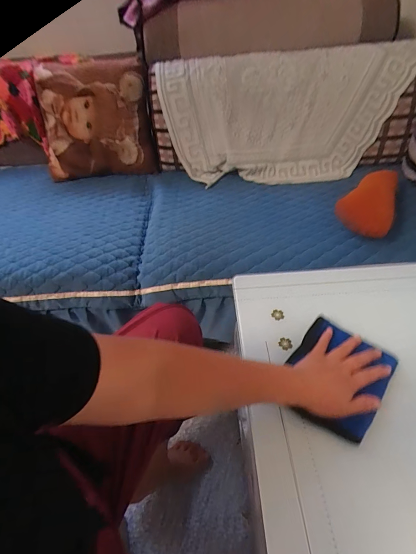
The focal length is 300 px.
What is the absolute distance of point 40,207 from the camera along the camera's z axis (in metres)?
1.000

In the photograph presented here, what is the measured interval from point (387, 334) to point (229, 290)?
0.362 meters

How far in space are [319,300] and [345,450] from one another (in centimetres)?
28.8

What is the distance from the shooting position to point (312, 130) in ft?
3.348

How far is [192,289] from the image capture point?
784mm

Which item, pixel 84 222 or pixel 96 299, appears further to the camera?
pixel 84 222

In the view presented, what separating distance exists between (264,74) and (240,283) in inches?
28.24

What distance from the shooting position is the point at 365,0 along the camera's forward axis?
0.952m

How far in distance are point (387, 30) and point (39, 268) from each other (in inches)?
53.23

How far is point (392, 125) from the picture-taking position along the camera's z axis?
0.990 m

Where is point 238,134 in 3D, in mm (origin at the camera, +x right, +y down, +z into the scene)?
(107, -497, 1056)

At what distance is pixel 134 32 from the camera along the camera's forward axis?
3.544 feet

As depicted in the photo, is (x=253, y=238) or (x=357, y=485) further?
(x=253, y=238)

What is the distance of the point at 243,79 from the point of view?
951 millimetres

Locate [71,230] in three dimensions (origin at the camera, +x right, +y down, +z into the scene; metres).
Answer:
(-0.407, -0.139, 0.902)

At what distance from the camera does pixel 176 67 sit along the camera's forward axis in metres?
1.006

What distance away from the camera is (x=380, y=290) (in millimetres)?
643

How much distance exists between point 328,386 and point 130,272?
1.823ft

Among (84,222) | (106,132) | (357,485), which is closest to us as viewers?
(357,485)

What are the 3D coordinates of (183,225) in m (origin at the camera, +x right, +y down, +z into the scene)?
(-0.074, -0.153, 0.896)

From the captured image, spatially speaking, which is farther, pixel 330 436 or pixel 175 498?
pixel 175 498

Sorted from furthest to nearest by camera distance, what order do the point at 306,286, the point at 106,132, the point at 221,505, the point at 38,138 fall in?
the point at 38,138, the point at 106,132, the point at 221,505, the point at 306,286

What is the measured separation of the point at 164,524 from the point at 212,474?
0.155 m
